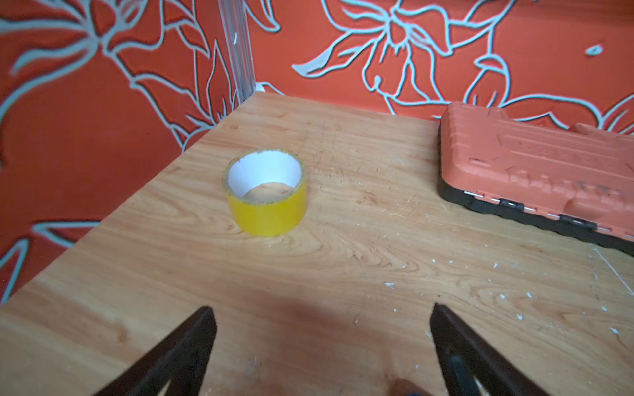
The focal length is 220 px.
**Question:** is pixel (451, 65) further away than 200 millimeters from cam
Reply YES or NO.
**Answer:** YES

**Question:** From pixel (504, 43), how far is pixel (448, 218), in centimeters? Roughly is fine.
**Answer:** about 34 centimeters

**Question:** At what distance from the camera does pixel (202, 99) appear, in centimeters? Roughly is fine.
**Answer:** about 38 centimeters

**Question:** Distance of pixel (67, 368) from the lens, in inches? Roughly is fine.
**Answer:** about 6 inches

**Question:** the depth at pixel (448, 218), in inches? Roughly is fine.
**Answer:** about 11 inches

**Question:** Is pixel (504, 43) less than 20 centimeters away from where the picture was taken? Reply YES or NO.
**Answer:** NO

